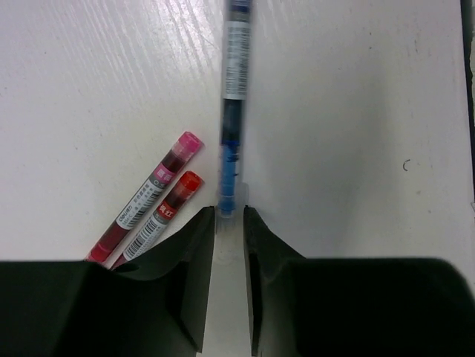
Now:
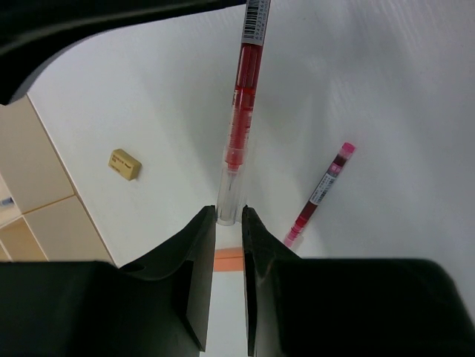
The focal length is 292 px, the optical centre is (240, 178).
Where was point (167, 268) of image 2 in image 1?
on the gripper
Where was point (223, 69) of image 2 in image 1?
out of view
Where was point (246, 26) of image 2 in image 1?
moved
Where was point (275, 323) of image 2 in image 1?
on the gripper
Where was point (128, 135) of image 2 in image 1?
out of view
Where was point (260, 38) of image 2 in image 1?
moved
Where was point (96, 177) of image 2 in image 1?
out of view
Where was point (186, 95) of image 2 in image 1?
out of view
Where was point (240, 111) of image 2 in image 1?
moved
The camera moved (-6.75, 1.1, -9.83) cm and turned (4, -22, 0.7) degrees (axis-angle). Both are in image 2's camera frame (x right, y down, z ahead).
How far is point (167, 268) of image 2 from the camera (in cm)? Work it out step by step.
Same point in image 1: it moves with the camera, so can't triangulate
Estimated depth ≈ 7.5 cm
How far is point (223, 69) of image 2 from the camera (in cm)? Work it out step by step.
Same point in image 1: out of view, so can't triangulate
Estimated depth ≈ 25.9 cm
